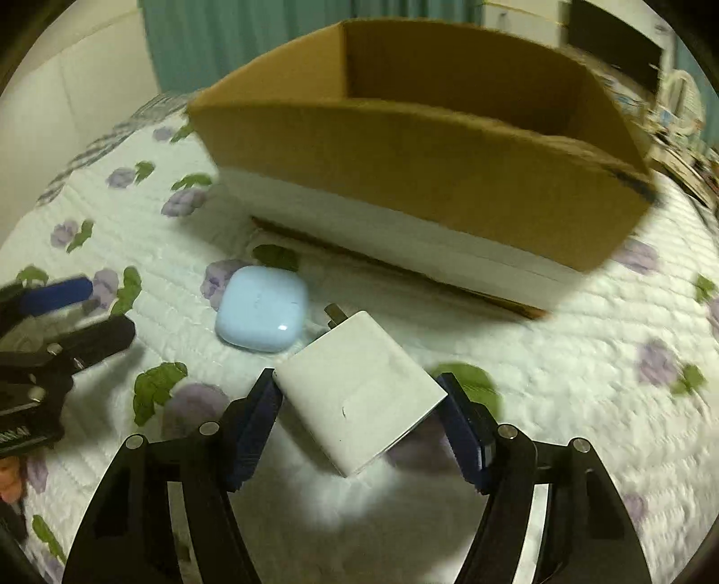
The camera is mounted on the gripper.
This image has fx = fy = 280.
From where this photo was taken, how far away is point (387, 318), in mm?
I'd estimate 145 mm.

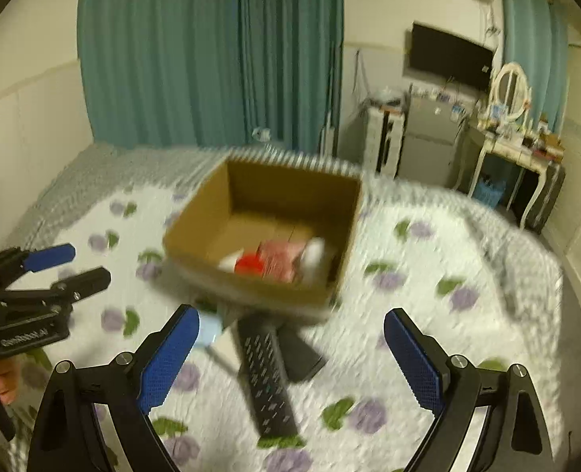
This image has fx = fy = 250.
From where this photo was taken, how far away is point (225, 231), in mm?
I'd estimate 417 mm.

